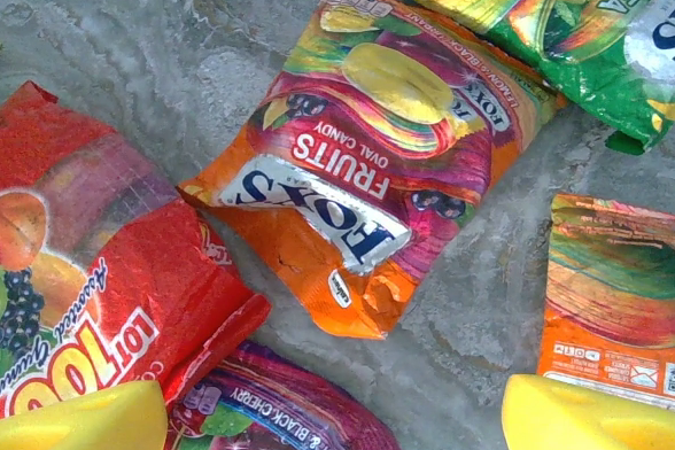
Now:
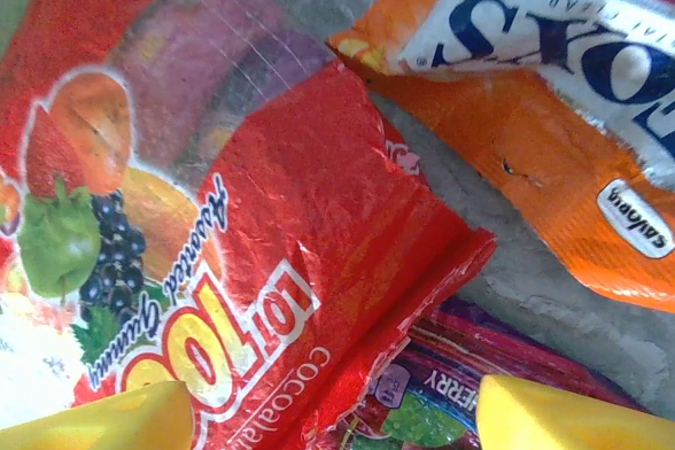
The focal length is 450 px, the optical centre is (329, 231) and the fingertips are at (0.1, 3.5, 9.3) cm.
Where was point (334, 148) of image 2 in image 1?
[172, 245]
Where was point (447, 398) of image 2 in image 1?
[242, 404]
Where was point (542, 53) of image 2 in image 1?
[293, 201]
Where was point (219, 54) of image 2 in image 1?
[110, 190]
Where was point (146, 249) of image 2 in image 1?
[44, 306]
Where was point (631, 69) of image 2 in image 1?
[336, 212]
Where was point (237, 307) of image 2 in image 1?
[106, 339]
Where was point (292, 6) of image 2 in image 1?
[163, 157]
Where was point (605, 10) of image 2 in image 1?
[312, 185]
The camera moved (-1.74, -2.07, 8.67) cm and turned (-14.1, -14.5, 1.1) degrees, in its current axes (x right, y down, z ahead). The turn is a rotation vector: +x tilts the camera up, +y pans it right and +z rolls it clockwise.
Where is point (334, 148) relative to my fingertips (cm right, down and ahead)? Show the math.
Same point in image 1: (172, 245)
Lens distortion: small
With the camera's turn undone = (172, 245) rotated by (14.1, 14.5, -1.1) degrees = (289, 136)
Disparity in x = 289 − 334 = -45 px
Pixels from centre = 289 − 329 = -40 px
Depth = (focal length × move right − pixels from centre × move ahead) / disparity = (450 × (-1.74) − (-40) × 8.67) / (-45) = (-783 − (-346.8)) / (-45) = -436.2 / (-45) = 9.7 cm
Right of the camera = (x − centre x) × depth / focal length = (334 − 329) × 9.7 / 450 = 0.1 cm
Down from the camera = (y − centre y) × depth / focal length = (148 − 231) × 9.7 / 450 = -1.8 cm
Offset = (right, down, depth) − fingertips = (0.1, -1.8, 9.7) − (0.1, 3.5, 9.3) = (0.0, -5.3, 0.4) cm
Between the fingers? no
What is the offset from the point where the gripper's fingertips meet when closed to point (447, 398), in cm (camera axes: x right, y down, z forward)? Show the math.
Same point in image 1: (242, 404)
Lens distortion: small
With the camera's turn undone = (242, 404) rotated by (14.1, 14.5, -1.1) degrees = (361, 284)
Disparity in y = 284 − 398 = -114 px
Pixels from centre = 284 − 231 = 53 px
Depth = (focal length × move down − pixels from centre × move ahead) / disparity = (450 × (-2.07) − 53 × 8.67) / (-114) = (-931.5 − 459.51) / (-114) = -1391.01 / (-114) = 12.2 cm
Right of the camera = (x − centre x) × depth / focal length = (447 − 329) × 12.2 / 450 = 3.2 cm
Down from the camera = (y − centre y) × depth / focal length = (398 − 231) × 12.2 / 450 = 4.5 cm
Offset = (right, down, depth) − fingertips = (3.2, 4.5, 12.2) − (0.1, 3.5, 9.3) = (3.1, 1.0, 2.9) cm
Between the fingers? no
